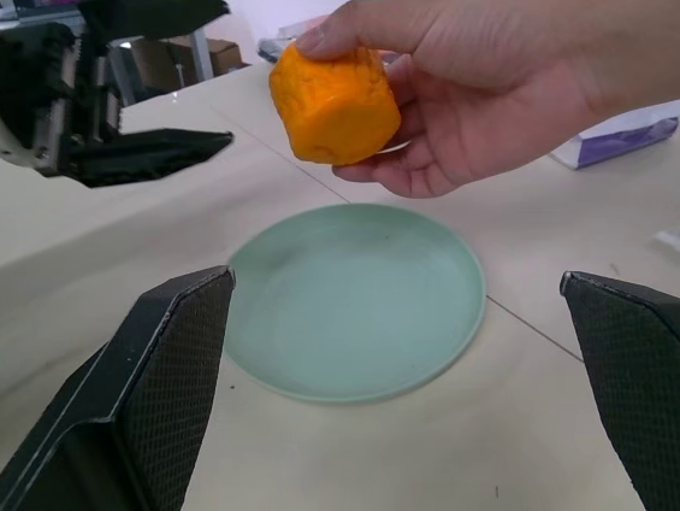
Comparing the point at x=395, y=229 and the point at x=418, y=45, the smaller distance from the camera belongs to the point at x=418, y=45.
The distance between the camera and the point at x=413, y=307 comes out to fourteen inches.
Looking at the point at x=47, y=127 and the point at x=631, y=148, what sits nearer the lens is the point at x=47, y=127.
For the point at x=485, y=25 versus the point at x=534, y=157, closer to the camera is the point at x=485, y=25.
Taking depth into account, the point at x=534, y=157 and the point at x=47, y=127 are nine inches apart.
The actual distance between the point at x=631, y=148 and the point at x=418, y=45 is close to sixteen inches.
